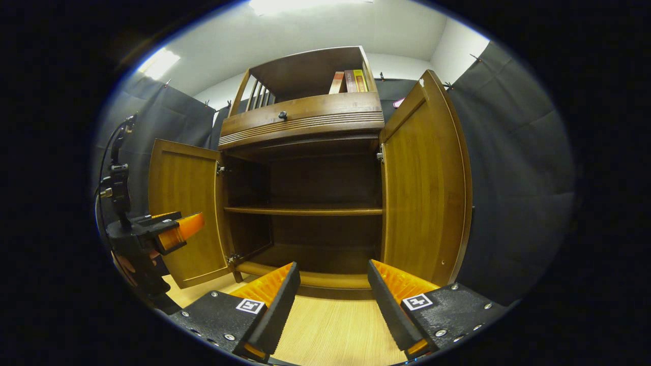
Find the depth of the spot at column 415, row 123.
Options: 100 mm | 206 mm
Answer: 206 mm
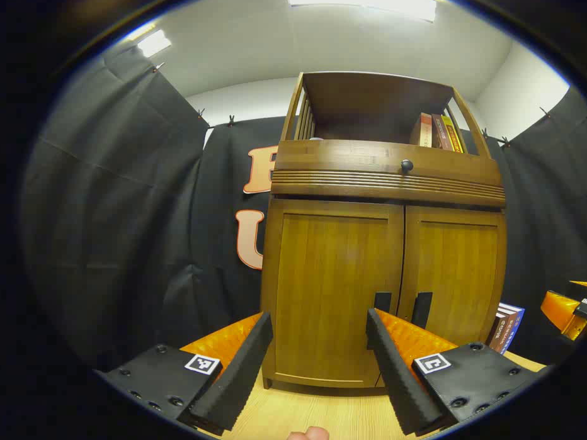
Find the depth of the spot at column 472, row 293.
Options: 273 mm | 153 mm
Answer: 273 mm
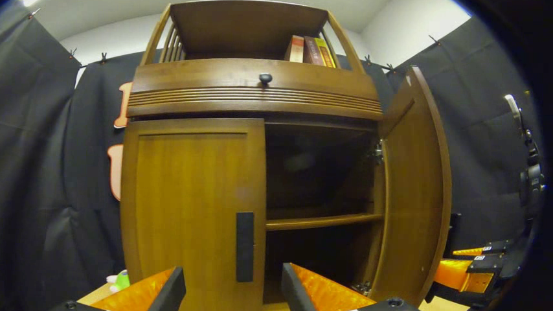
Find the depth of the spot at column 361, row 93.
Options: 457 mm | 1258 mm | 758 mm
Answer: 457 mm
